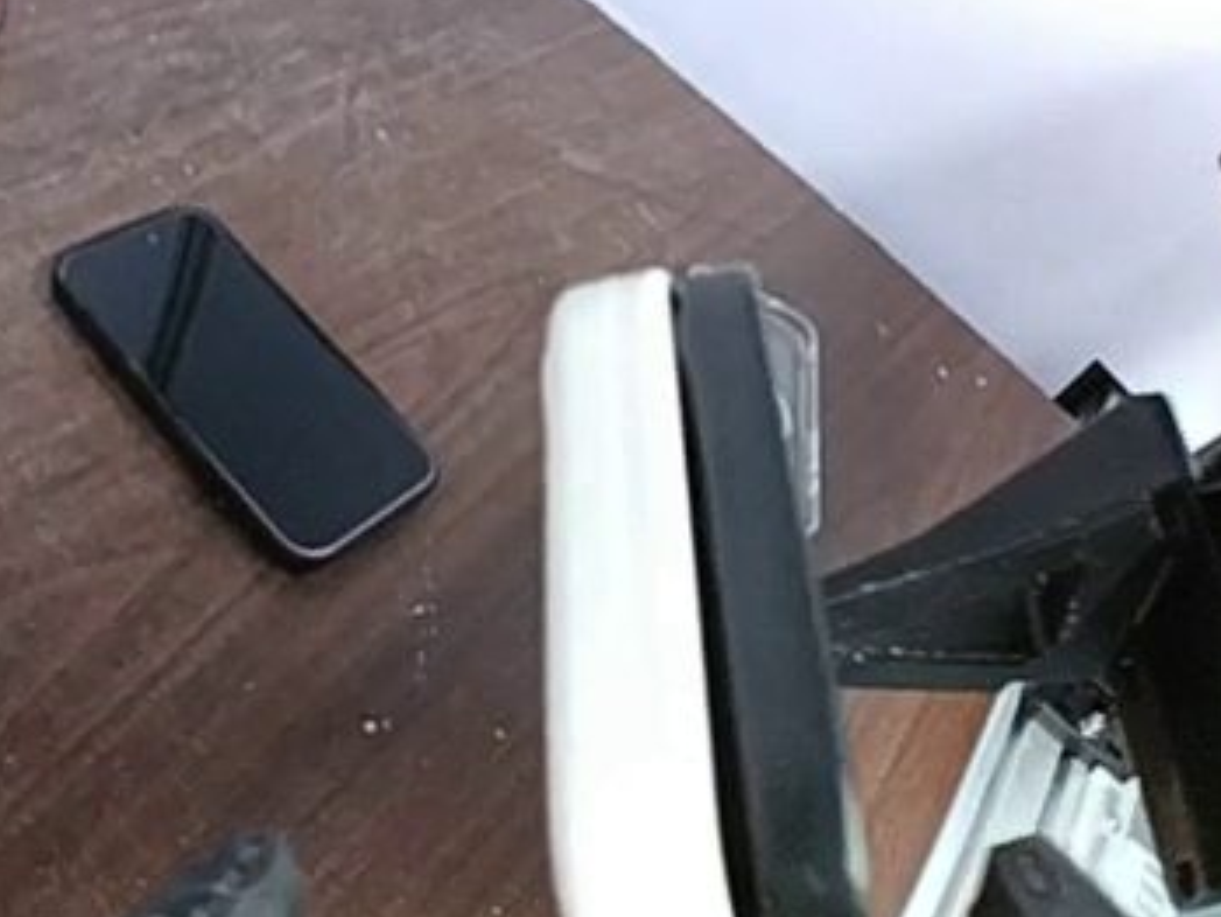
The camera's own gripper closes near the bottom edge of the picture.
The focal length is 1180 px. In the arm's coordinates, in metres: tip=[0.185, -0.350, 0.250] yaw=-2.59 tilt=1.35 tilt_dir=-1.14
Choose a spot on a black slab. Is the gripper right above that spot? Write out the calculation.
Black slab: pixel (764, 645)
Spot straight below the gripper: (639, 905)
Error right in the picture ≈ -0.003 m
Error up in the picture ≈ 0.011 m
Picture right, in the arm's axes = (cos(yaw), sin(yaw)) = (cos(-2.59), sin(-2.59)) = (-0.852, -0.524)
Picture up, in the arm's axes = (-sin(yaw), cos(yaw)) = (0.524, -0.852)
Move = error right × picture right + error up × picture up = -0.003 × (-0.852, -0.524) + 0.011 × (0.524, -0.852) = (0.008, -0.008) m
Target = tip + move = (0.185, -0.350) + (0.008, -0.008) = (0.193, -0.358) m
Distance to move = √(0.008² + (-0.008)²) = 0.011 m
Lined up (within 0.02 m)? 0.011 < 0.02, so yes
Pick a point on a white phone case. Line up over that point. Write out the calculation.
White phone case: pixel (624, 645)
Spot straight below the gripper: (639, 905)
Error right in the picture ≈ -0.012 m
Error up in the picture ≈ 0.011 m
Picture right, in the arm's axes = (cos(yaw), sin(yaw)) = (cos(-2.59), sin(-2.59)) = (-0.852, -0.524)
Picture up, in the arm's axes = (-sin(yaw), cos(yaw)) = (0.524, -0.852)
Move = error right × picture right + error up × picture up = -0.012 × (-0.852, -0.524) + 0.011 × (0.524, -0.852) = (0.016, -0.003) m
Target = tip + move = (0.185, -0.350) + (0.016, -0.003) = (0.201, -0.353) m
Distance to move = √(0.016² + (-0.003)²) = 0.016 m
Lined up before moving (within 0.02 m)? 0.016 < 0.02, so yes
